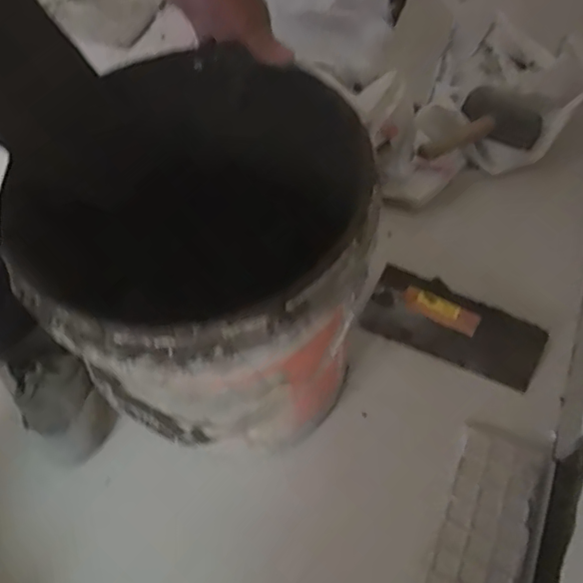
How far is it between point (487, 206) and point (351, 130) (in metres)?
0.458

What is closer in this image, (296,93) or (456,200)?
(296,93)

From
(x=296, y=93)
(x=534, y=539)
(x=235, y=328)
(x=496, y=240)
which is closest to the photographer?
(x=235, y=328)

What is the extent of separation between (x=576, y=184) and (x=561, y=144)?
68mm

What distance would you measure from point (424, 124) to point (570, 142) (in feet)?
0.677

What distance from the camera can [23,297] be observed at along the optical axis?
43.2cm

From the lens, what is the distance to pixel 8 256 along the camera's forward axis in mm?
433

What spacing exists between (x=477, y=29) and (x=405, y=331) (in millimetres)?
612

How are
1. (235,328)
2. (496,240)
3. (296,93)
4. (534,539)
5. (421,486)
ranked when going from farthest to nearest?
(496,240), (421,486), (534,539), (296,93), (235,328)

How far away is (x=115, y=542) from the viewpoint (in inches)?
28.03

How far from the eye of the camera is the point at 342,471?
0.735m

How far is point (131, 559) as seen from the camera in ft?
2.332

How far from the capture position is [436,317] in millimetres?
723

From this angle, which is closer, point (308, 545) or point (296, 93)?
point (296, 93)

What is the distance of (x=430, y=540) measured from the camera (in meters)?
0.688

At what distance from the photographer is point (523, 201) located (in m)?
0.845

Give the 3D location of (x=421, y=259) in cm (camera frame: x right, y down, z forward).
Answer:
(20.8, -5.2, 92.7)

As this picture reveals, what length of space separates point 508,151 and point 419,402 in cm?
42.6

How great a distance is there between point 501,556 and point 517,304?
37.2 centimetres

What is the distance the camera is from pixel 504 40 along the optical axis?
1.004 meters

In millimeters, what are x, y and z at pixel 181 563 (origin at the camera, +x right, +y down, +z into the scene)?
(-137, 337, 721)

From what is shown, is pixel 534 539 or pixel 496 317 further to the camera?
pixel 496 317

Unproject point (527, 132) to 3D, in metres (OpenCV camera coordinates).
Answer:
(0.356, -0.240, 0.877)
